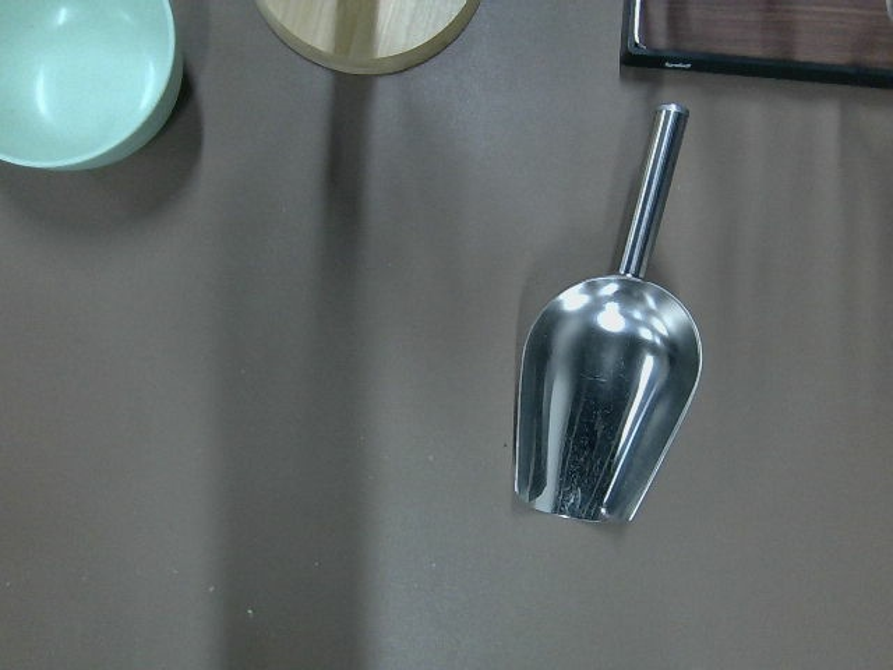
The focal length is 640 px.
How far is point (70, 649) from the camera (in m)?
0.386
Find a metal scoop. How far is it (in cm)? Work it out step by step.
Position in the image: (611, 349)
Endpoints: (570, 288), (701, 354)
Size in pixels = sqrt((701 - 570)^2 + (354 - 288)^2) = 147 px
Real size ≈ 8.1 cm
Distance from the camera = focal length * real size / size in pixels = 640 * 8.1 / 147 = 35.3 cm
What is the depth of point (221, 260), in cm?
39.4
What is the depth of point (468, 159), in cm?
39.8
